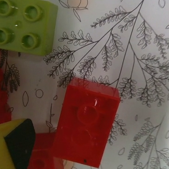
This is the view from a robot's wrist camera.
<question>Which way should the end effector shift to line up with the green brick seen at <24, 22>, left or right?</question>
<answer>Left.</answer>
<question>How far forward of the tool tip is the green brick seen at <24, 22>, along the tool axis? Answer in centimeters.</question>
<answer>3.2 centimeters.</answer>
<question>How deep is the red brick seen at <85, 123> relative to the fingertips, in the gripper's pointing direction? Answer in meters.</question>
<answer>0.012 meters.</answer>
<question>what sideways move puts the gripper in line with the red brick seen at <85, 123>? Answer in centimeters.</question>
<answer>1.4 centimeters to the left.</answer>
